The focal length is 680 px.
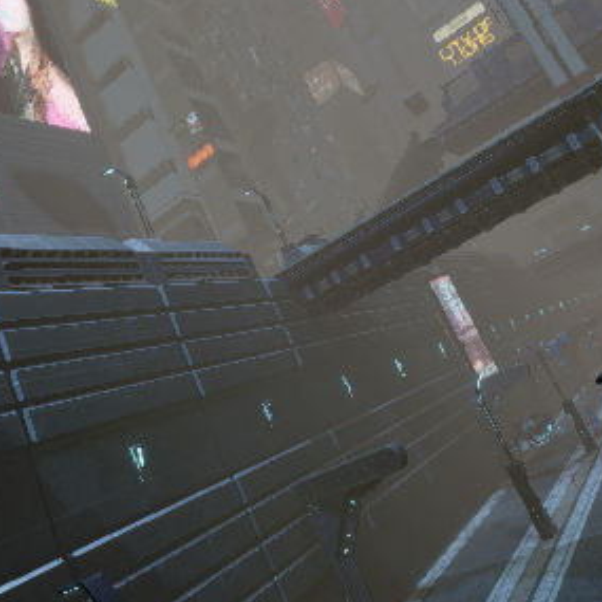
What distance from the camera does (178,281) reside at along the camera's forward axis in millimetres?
21991

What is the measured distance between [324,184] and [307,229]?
5478 mm

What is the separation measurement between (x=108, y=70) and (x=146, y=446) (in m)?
57.0

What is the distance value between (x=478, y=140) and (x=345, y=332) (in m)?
27.7

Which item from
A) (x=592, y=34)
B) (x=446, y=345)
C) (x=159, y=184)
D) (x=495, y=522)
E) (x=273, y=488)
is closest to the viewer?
(x=273, y=488)

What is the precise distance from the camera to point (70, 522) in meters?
14.6

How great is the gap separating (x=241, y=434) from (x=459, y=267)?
33656 millimetres

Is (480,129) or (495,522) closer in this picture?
(495,522)

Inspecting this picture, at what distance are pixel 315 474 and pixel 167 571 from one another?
21.3 ft

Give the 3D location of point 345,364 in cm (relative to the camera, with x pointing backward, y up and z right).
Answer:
(-2823, -245, 173)

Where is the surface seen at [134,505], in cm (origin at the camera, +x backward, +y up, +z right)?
(-1620, -476, -399)

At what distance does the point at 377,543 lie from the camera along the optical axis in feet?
78.9

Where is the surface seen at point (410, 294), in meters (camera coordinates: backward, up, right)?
(-37.84, 0.55, 5.94)

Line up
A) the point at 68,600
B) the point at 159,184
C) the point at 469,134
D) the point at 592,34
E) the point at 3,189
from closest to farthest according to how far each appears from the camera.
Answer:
the point at 68,600 → the point at 3,189 → the point at 592,34 → the point at 469,134 → the point at 159,184

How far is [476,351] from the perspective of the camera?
4158 cm

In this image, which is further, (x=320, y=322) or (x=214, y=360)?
(x=320, y=322)

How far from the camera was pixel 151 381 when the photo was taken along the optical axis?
18.2 metres

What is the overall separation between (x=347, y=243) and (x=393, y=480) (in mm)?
9208

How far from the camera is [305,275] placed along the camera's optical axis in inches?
1035

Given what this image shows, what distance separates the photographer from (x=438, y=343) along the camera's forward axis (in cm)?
3836

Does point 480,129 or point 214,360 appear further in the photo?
point 480,129

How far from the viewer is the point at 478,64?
4682 centimetres

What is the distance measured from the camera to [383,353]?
31.8m
